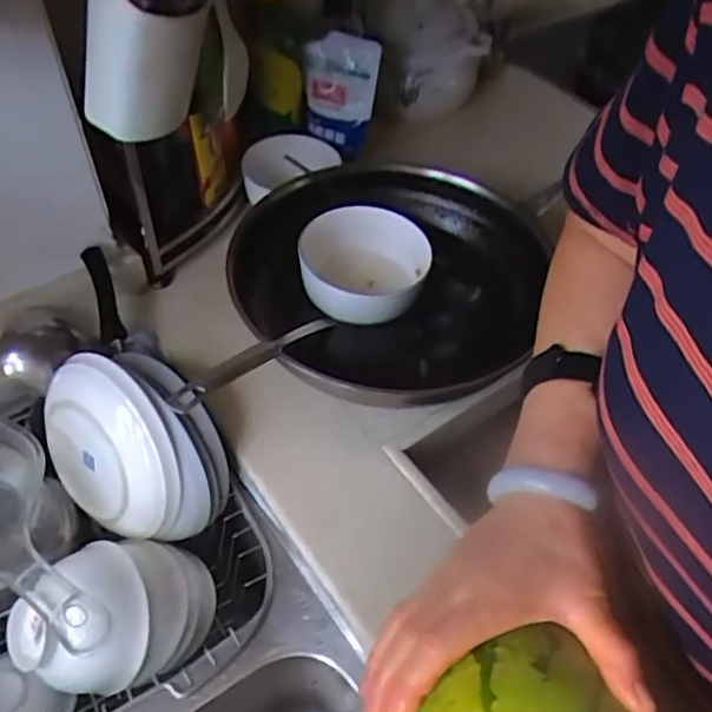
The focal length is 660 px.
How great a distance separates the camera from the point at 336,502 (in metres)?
0.597

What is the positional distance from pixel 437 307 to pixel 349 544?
27.0 cm

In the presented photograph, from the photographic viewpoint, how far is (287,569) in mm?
565

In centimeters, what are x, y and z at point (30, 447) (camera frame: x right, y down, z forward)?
(-27.5, 7.7, 55.4)

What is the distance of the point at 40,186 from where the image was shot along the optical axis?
0.568 metres

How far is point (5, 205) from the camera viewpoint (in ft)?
1.865

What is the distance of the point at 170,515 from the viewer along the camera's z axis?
0.582 meters

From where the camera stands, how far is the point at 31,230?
0.604 m

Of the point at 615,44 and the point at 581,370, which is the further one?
the point at 615,44

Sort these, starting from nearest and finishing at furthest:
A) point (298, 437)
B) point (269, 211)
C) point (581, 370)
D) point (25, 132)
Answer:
1. point (581, 370)
2. point (25, 132)
3. point (298, 437)
4. point (269, 211)

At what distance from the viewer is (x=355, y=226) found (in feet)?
2.304

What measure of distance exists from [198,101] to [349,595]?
486 millimetres

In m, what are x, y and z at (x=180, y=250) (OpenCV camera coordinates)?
(-0.192, -0.116, 0.722)

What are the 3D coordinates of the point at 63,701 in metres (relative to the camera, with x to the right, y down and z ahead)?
(-0.245, 0.289, 0.548)

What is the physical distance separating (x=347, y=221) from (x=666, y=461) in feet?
1.456

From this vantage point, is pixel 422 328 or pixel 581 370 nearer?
pixel 581 370

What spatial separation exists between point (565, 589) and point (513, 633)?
0.120 ft

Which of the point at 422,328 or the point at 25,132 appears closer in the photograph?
the point at 25,132

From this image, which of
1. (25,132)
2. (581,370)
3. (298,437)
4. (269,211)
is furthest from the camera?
(269,211)

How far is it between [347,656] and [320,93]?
0.613 meters

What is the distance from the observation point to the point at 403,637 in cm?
36.1

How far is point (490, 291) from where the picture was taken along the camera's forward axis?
0.703m

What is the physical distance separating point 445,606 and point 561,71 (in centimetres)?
99.9
